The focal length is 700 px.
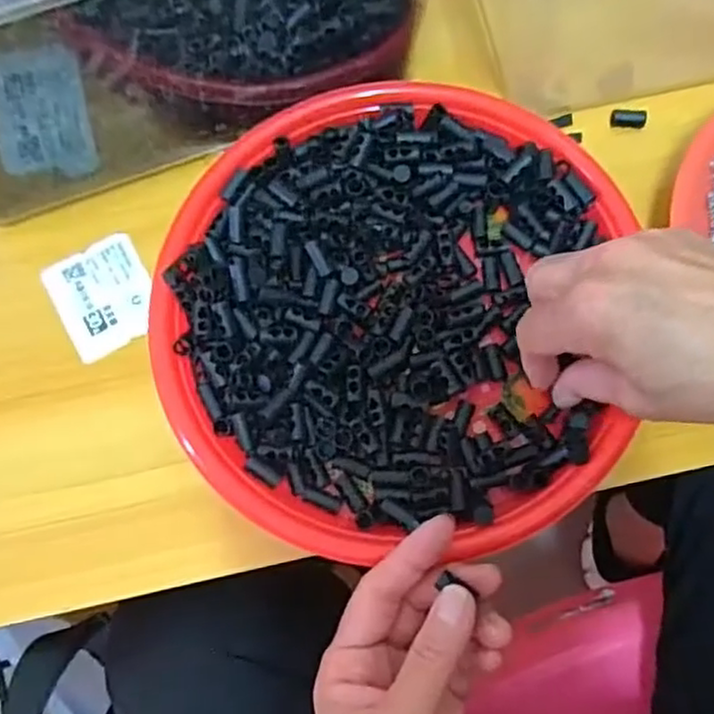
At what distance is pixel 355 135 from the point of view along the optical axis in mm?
364

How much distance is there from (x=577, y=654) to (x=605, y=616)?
35 mm

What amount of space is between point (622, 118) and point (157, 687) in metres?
0.401

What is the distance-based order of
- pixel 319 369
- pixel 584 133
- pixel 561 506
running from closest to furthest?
pixel 561 506 < pixel 319 369 < pixel 584 133

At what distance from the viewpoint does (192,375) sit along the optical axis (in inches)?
13.61

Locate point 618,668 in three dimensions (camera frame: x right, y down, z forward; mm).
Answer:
(186, 223, 480)

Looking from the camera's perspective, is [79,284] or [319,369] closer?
[319,369]

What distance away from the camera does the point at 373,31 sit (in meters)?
0.360

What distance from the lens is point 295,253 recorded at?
353 millimetres

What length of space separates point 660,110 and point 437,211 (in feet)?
0.471

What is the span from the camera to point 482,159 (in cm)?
36.0

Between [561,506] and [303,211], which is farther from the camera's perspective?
[303,211]

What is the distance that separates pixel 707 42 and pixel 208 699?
1.506 feet

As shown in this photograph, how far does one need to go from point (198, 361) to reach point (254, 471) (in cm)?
6.0

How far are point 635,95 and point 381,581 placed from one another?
0.973ft

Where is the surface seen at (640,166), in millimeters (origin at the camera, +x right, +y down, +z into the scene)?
(157, -106, 378)

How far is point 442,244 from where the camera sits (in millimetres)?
353

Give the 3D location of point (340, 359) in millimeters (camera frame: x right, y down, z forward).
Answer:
(-8, 1, 339)

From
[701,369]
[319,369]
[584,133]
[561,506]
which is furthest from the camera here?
[584,133]

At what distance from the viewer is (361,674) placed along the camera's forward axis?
285 millimetres

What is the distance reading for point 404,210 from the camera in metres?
0.359

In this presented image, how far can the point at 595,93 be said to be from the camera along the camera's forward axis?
38.7 cm

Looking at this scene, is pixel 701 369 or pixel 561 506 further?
pixel 561 506
